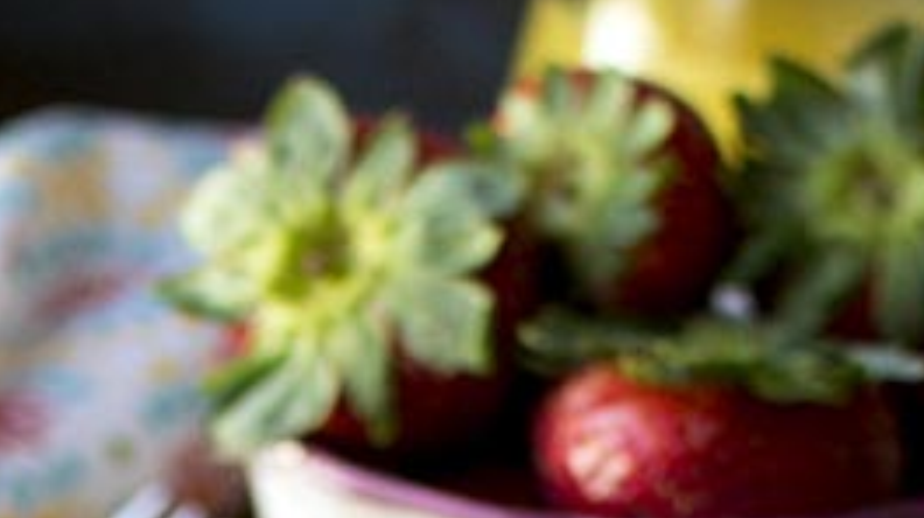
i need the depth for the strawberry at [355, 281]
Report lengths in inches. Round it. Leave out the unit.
32

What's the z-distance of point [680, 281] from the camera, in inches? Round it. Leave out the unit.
33

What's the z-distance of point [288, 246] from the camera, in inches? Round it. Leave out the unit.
32

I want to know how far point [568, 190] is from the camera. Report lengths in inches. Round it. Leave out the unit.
32

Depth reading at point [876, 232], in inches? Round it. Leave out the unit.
33

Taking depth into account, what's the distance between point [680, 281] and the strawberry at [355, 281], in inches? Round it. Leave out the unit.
2

